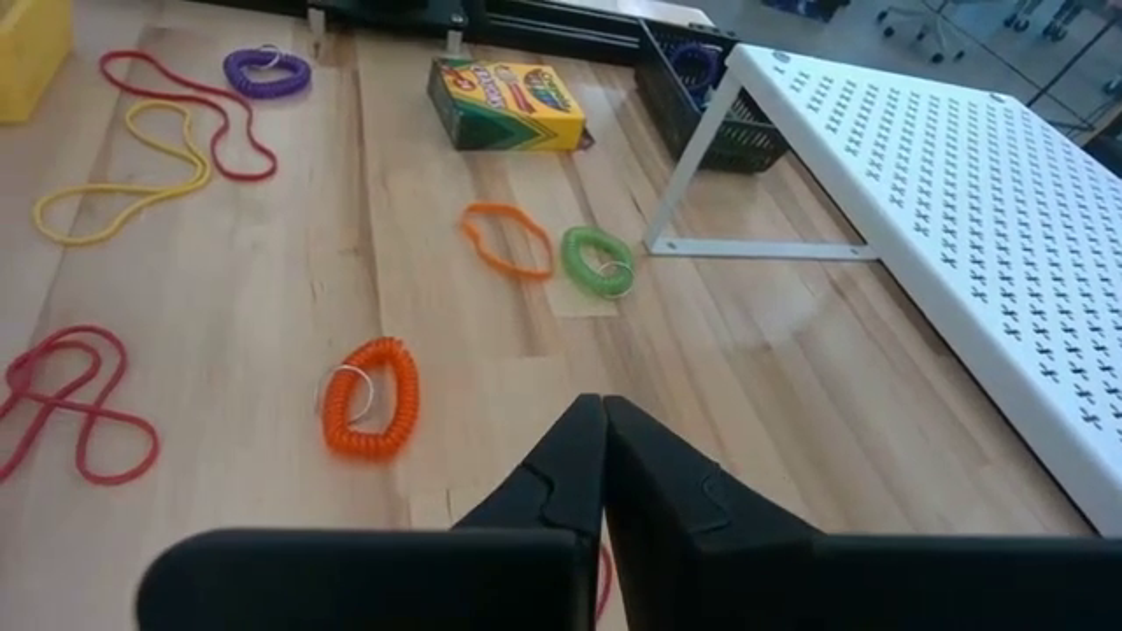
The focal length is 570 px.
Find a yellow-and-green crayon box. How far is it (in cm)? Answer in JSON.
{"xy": [509, 107], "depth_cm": 39.2}
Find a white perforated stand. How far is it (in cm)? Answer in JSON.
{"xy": [979, 202], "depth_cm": 24.1}
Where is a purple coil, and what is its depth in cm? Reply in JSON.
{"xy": [251, 58], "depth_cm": 38.3}
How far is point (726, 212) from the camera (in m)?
0.436
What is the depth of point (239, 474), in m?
0.221
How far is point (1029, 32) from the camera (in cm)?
383.9
